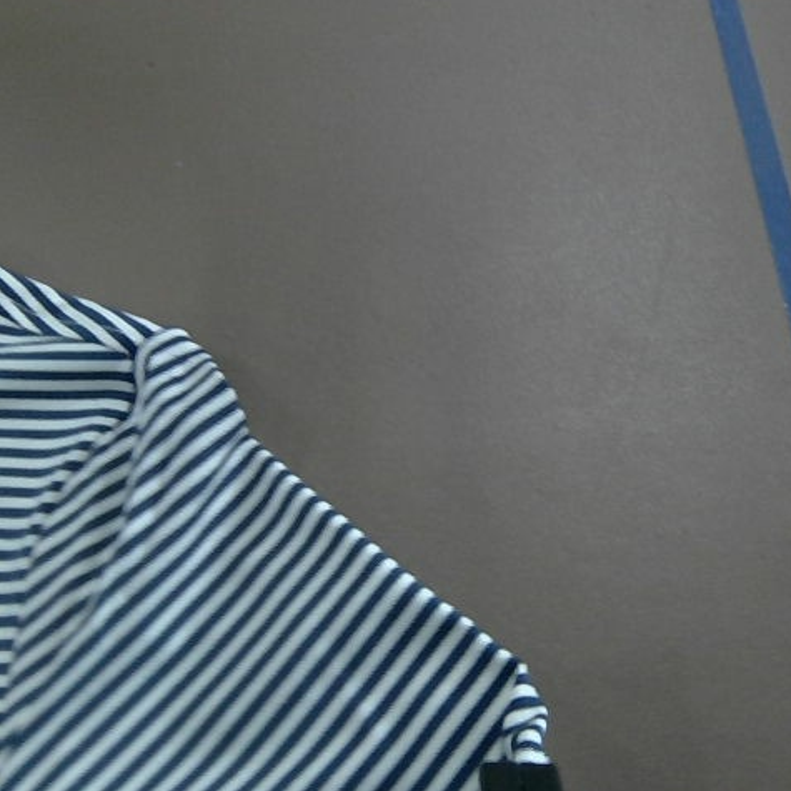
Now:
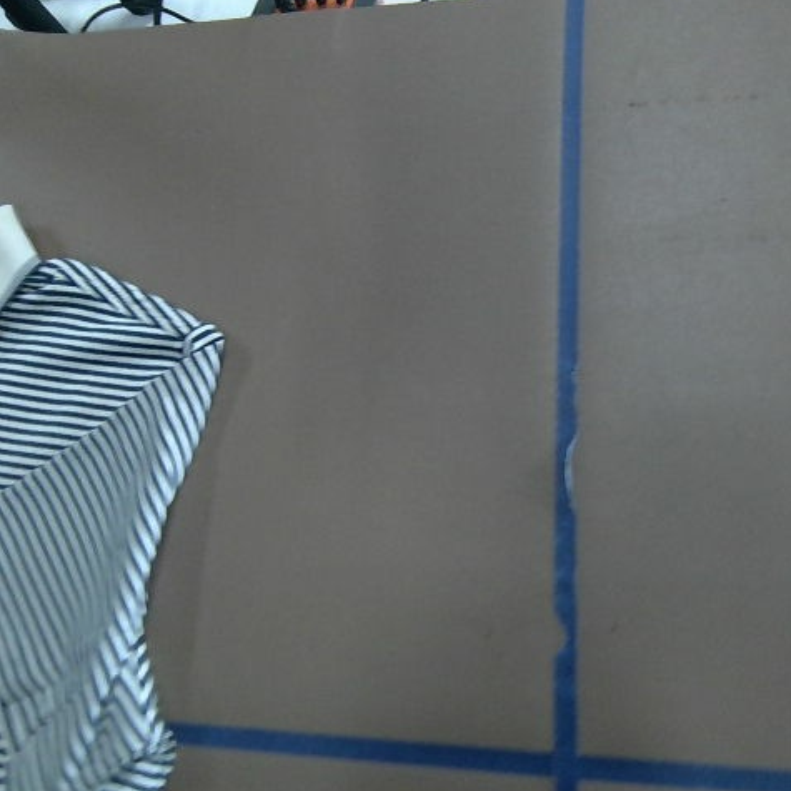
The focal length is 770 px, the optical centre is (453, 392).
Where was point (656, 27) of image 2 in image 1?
out of view
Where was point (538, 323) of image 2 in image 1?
[751, 293]
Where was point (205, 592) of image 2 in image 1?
out of view
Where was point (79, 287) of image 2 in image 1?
out of view
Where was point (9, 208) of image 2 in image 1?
out of view
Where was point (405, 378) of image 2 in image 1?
[539, 396]
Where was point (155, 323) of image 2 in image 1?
[86, 337]
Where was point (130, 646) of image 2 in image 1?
out of view
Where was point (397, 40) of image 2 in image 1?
out of view
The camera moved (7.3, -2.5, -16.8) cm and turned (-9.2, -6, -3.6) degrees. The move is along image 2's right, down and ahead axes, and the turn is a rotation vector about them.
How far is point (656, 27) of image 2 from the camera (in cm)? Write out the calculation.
Same point in image 1: out of view, so can't triangulate
Depth ≈ 41.5 cm
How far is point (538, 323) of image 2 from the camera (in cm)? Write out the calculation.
Same point in image 1: (751, 293)
Lens distortion: small
Without the rotation = (751, 293) rotated by (9.2, 6, 3.6) degrees = (870, 179)
Shift in x = 870 - 538 = 332 px
Pixels from centre = 870 - 453 = 417 px
Depth = (focal length × move right - pixels from centre × move ahead) / shift = (770 × 7.3 - 417 × (-16.8)) / 332 = (5621 - (-7005.6)) / 332 = 12626.6 / 332 = 38.0 cm
